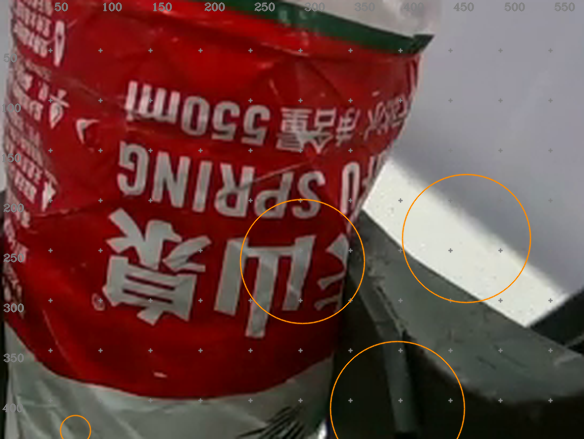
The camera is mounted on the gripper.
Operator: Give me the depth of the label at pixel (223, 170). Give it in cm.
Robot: 10.1 centimeters
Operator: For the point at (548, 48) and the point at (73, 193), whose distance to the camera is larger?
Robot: the point at (548, 48)
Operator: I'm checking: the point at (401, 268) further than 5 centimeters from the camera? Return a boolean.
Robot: true
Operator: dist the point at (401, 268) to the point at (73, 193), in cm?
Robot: 4.7 centimeters
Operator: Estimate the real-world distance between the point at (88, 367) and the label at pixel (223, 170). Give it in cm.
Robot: 3.2 centimeters
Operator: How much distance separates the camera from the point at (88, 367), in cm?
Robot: 11.0 centimeters
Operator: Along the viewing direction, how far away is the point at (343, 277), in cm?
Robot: 11.9 centimeters
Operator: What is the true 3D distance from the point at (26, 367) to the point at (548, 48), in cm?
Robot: 79.8 centimeters
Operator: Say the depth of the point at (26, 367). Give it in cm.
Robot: 11.5 centimeters
